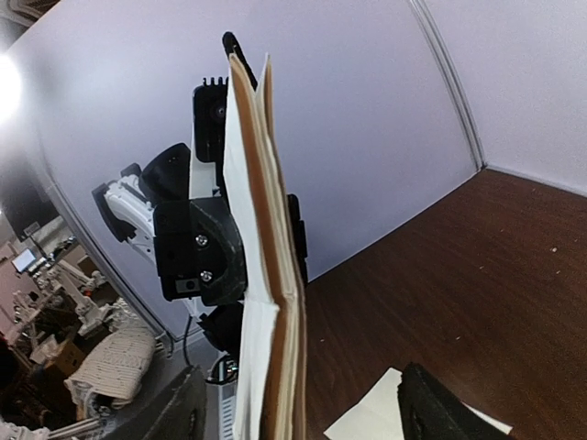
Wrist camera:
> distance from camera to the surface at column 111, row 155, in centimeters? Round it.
60 cm, roughly.
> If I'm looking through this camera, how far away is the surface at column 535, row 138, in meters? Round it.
Roughly 0.55 m.
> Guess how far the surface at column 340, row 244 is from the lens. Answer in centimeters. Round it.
Looks like 78 cm.
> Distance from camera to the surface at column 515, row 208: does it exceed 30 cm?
yes
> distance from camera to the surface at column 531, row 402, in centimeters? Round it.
About 25 cm from the camera.
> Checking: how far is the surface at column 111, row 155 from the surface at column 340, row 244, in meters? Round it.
Estimated: 0.59 m.
